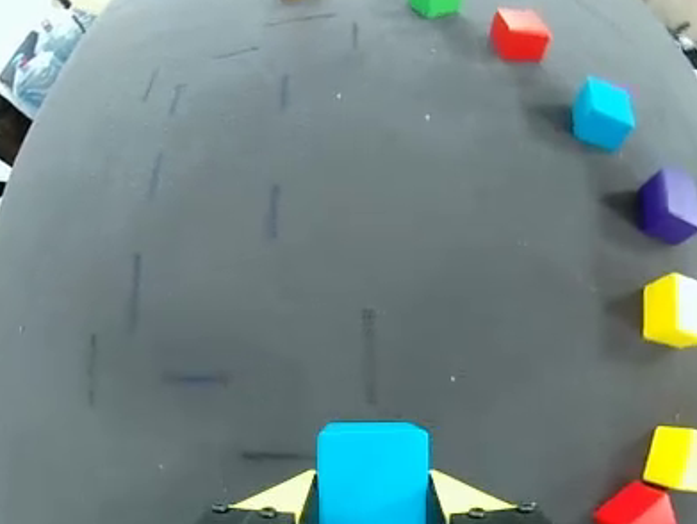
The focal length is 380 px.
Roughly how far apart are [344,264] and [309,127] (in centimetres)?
9.1

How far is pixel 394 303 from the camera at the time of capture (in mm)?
173

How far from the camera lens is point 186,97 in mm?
241

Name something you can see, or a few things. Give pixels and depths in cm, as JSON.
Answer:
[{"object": "light blue cube", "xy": [373, 473], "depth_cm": 8.9}]

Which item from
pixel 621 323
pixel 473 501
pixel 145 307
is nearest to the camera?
pixel 473 501

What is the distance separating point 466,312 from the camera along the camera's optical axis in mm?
168

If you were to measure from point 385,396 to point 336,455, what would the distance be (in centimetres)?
7.0

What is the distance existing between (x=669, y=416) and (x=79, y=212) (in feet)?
1.299

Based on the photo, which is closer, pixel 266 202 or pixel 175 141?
pixel 266 202

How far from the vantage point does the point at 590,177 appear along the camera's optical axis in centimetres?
18.7

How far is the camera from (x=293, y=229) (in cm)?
19.1

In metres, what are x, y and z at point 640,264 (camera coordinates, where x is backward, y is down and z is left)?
(-0.166, -0.007, -0.164)

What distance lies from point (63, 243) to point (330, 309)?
205mm

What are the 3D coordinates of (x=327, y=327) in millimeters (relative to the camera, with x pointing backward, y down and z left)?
(-172, 30, 10)

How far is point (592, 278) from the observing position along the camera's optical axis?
0.546 ft

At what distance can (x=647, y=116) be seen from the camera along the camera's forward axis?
0.202m

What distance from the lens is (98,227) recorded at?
21.2cm

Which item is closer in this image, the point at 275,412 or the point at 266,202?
the point at 275,412
